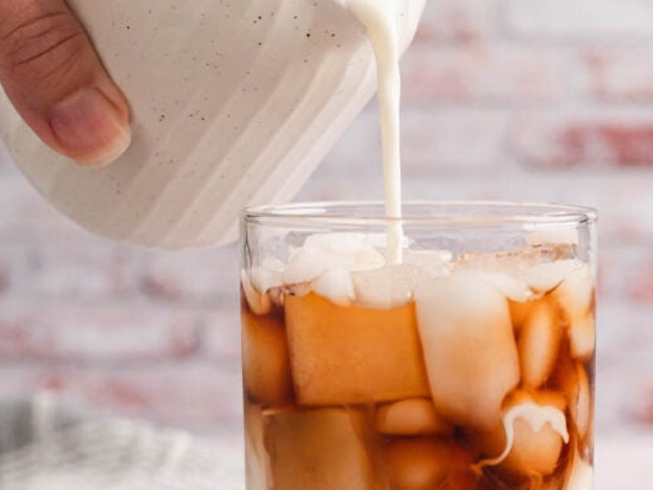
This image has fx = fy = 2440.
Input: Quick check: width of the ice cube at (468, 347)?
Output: It measures about 1.6cm.
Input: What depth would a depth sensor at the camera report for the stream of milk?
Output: It's roughly 45.0cm from the lens.
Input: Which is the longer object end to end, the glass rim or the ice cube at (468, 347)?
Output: The glass rim is the larger one.
